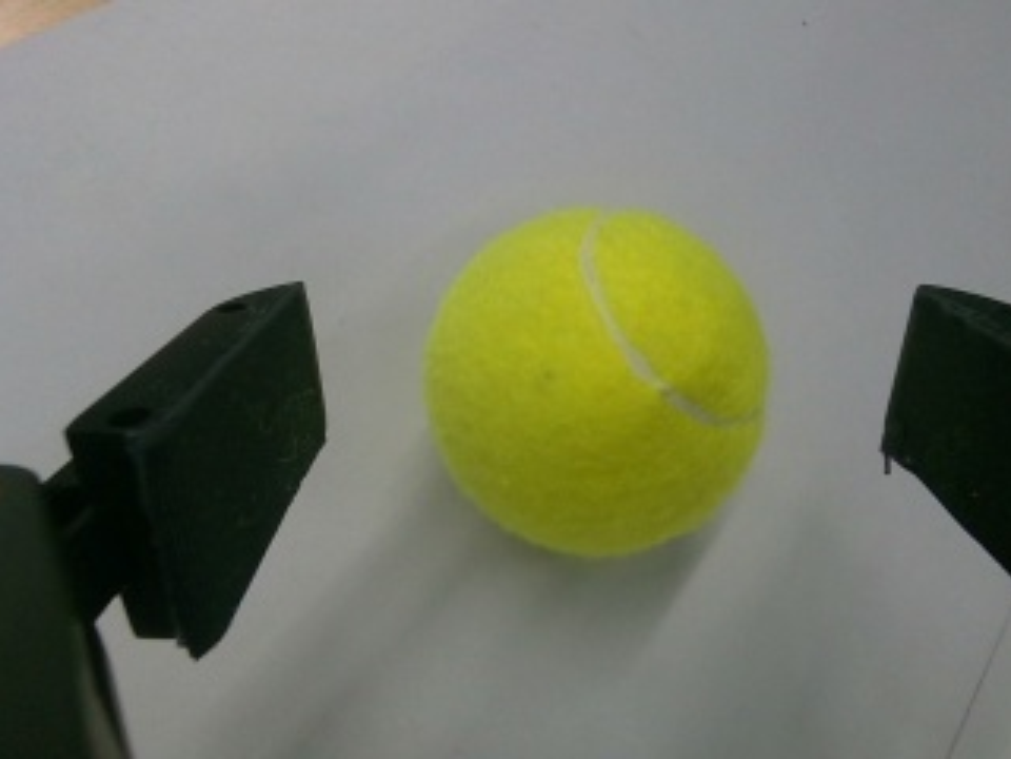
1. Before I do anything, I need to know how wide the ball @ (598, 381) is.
5.9 centimeters
